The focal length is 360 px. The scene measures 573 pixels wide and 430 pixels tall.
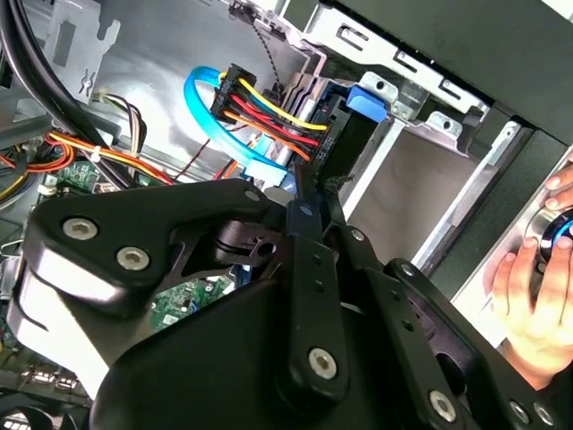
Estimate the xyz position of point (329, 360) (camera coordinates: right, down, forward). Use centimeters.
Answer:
(0.8, 2.7, 6.6)

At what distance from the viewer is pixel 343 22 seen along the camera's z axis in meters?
0.127

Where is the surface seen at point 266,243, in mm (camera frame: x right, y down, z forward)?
(-6, 10, 116)

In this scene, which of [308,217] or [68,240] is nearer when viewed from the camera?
[68,240]

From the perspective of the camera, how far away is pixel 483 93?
13.8 cm

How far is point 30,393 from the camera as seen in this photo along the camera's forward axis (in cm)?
31.2

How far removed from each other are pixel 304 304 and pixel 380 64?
10.0 cm

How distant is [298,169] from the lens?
0.150 meters

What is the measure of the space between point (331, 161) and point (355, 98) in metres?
0.030

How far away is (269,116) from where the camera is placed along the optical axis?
0.153 meters

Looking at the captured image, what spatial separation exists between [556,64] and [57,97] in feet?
0.751

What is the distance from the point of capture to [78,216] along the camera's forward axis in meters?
0.072

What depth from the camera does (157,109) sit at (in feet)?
0.961

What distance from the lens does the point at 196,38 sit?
0.899ft

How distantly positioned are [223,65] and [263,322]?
0.254 meters

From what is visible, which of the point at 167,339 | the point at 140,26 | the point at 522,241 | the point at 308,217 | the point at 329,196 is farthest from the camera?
the point at 522,241

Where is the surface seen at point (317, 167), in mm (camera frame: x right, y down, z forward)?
(14, -20, 156)

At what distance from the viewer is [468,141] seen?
0.151 meters

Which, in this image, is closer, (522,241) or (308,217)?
(308,217)

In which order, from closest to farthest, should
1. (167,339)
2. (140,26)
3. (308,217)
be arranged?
1. (167,339)
2. (308,217)
3. (140,26)

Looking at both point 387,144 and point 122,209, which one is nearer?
point 122,209

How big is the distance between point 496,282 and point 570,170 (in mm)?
131

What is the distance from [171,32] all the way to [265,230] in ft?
0.751
